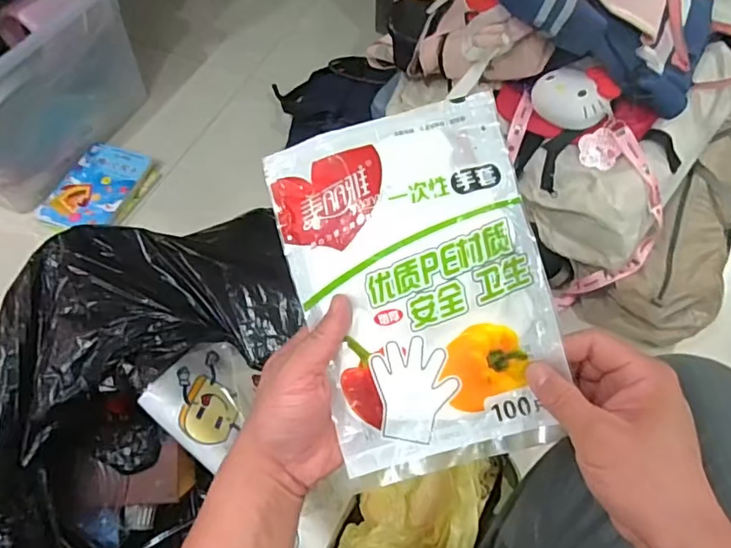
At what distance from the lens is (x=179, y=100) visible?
1.279 m

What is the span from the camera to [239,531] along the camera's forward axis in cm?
32.1

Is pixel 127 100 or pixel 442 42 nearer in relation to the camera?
pixel 442 42

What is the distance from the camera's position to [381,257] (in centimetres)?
34.2

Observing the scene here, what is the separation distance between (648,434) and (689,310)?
70.7 centimetres

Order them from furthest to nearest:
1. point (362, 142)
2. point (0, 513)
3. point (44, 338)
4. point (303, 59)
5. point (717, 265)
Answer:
1. point (303, 59)
2. point (717, 265)
3. point (44, 338)
4. point (0, 513)
5. point (362, 142)

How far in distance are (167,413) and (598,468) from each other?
569 mm

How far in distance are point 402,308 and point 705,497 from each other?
19.0 centimetres

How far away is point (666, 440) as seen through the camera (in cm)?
29.0

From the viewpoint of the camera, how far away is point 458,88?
3.058ft

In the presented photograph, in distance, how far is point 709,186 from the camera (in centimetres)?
97.2

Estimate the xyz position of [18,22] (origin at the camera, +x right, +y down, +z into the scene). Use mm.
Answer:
(-640, -464, 978)

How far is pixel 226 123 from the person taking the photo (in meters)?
1.248

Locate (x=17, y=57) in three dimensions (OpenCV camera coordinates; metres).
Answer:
(-0.624, -0.389, 0.953)

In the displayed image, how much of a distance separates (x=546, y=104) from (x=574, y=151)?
0.095 metres

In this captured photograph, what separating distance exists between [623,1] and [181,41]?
1.079 metres

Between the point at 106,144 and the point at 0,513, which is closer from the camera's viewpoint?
the point at 0,513

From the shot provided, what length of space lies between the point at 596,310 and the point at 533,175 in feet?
0.907

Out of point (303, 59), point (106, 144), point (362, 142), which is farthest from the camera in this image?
point (303, 59)

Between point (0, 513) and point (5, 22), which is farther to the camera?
point (5, 22)

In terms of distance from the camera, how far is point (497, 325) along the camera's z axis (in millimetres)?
338

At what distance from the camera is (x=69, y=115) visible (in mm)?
1093

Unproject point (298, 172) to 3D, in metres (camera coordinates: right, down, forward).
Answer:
(-0.044, -0.066, 0.350)
